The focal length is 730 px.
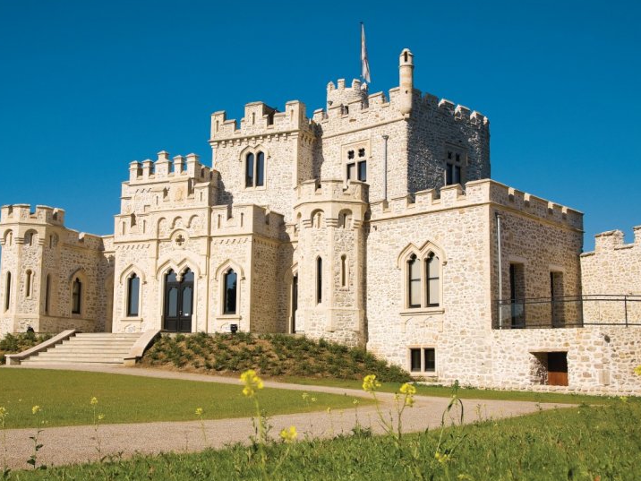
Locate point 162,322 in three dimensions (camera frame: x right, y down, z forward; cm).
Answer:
(-721, 372, 3311)

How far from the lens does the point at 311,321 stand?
29.4 meters

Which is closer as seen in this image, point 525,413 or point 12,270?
point 525,413

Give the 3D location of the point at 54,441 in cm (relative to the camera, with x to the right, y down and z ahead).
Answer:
(-381, 287, 1033)

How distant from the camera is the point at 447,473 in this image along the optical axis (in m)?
4.90

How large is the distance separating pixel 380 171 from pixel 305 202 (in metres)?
6.01

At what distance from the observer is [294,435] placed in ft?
14.4

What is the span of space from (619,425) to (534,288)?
18.3m

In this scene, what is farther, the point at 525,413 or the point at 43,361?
the point at 43,361

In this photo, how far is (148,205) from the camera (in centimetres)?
3700

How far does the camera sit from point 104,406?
1530 cm

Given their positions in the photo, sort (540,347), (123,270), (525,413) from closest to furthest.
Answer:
(525,413)
(540,347)
(123,270)

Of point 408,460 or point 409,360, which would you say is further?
point 409,360

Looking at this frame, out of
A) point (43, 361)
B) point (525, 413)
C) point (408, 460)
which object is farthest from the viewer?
point (43, 361)

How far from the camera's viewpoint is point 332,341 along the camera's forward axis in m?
28.9

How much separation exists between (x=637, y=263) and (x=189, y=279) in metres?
18.6

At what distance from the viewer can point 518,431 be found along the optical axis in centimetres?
1012

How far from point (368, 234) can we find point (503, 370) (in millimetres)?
8215

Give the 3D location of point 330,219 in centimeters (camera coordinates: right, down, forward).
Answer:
(41, -87, 2971)

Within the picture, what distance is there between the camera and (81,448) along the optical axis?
31.8 feet

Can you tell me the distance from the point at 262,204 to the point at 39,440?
27.3 meters

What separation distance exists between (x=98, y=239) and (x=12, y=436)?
93.1 feet

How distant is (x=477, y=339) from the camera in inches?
1020
